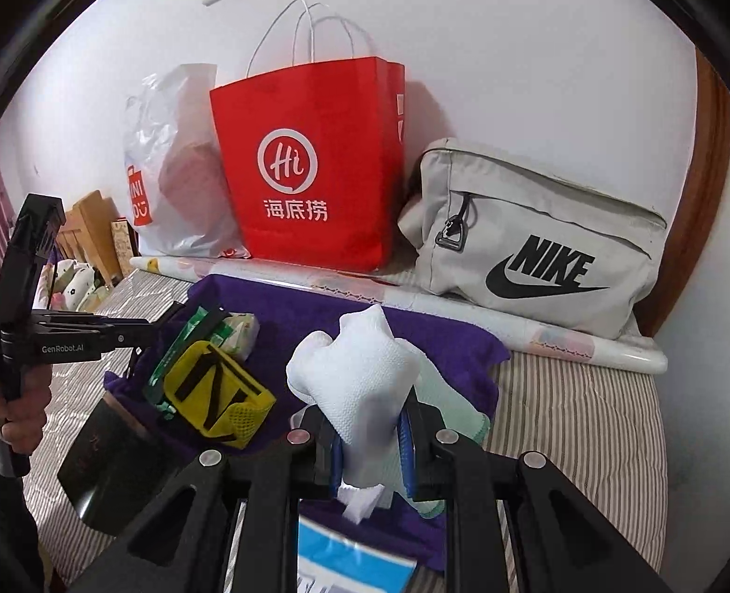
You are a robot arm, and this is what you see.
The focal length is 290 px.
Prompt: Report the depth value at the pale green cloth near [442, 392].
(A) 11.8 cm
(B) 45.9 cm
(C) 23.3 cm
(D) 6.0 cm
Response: (A)

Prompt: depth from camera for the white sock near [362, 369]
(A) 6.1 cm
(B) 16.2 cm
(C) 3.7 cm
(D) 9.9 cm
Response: (D)

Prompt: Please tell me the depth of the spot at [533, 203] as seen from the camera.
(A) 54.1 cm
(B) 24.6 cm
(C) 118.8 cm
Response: (B)

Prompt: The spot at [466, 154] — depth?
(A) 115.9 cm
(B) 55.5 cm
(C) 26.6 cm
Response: (C)

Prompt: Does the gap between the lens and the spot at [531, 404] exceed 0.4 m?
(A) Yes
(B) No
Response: (B)

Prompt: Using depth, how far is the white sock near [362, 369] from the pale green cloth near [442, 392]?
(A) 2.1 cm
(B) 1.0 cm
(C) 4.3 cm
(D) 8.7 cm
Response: (C)

